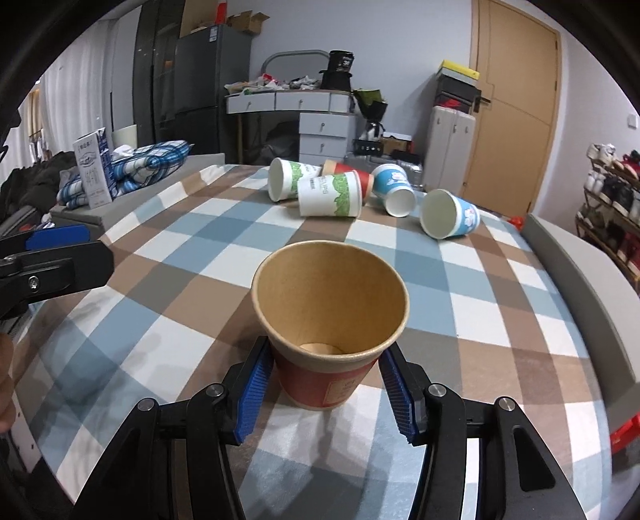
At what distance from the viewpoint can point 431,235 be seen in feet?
1.062

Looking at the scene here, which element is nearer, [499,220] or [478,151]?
[499,220]

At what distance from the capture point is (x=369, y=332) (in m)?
0.132

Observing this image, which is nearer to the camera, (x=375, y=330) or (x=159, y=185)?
(x=375, y=330)

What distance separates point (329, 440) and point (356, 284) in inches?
3.61

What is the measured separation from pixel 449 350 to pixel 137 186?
48.7 cm

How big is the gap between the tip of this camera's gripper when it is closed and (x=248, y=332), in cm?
7.6

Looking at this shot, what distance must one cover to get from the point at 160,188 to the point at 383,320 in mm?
423

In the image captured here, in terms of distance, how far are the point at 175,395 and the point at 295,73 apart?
85.70 inches

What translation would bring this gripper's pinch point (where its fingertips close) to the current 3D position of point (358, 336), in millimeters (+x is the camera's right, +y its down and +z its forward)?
(18, -2, 13)

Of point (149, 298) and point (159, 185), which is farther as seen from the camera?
point (159, 185)

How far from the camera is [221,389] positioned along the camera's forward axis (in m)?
0.074

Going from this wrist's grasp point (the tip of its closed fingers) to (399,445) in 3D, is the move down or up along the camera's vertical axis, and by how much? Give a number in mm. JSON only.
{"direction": "down", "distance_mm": 63}

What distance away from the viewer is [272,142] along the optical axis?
64.72 inches

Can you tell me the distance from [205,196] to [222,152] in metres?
1.603

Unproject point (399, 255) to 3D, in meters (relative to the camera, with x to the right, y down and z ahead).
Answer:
(0.085, -0.026, 0.279)

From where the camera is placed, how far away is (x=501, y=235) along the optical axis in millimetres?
372

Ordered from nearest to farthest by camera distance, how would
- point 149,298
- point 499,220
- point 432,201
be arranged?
point 149,298 → point 432,201 → point 499,220

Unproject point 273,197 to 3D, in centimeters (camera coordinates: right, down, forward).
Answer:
(-8.5, -12.8, 37.1)

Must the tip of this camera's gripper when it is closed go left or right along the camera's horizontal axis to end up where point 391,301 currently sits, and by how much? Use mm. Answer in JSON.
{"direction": "right", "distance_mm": 29}

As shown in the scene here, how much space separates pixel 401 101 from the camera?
1.478 m

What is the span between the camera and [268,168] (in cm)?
52.5

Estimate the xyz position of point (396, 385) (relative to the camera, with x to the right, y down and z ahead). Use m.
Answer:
(0.027, 0.041, 0.086)

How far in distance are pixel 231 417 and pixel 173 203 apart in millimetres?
419

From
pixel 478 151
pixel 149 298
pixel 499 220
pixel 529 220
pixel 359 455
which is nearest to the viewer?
pixel 359 455

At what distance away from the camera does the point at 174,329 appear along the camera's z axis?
16.8 cm

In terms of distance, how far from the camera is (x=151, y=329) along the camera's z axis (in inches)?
6.41
